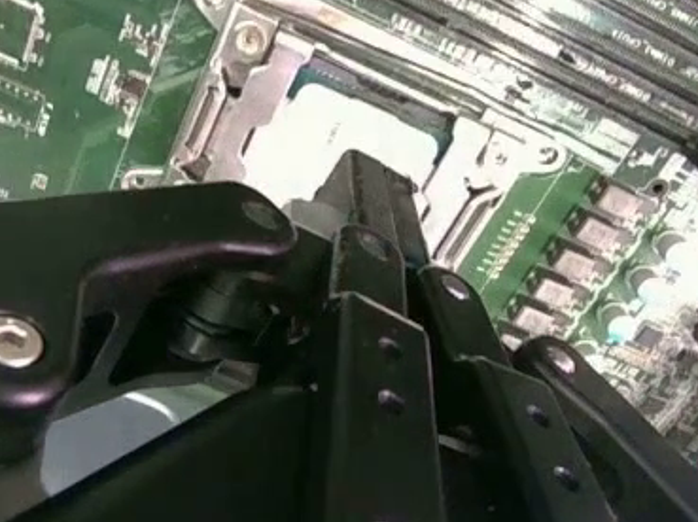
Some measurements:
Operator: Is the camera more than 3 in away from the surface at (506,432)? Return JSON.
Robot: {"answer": true}
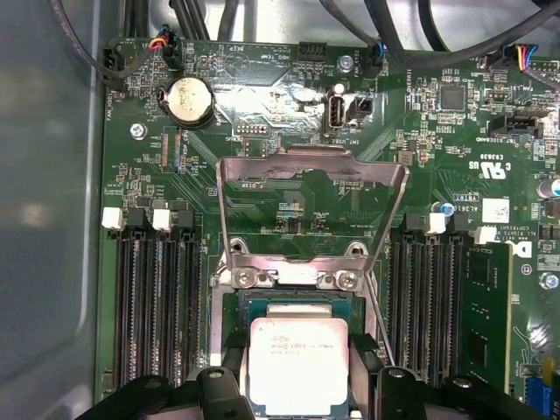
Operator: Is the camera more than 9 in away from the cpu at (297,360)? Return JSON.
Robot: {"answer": false}
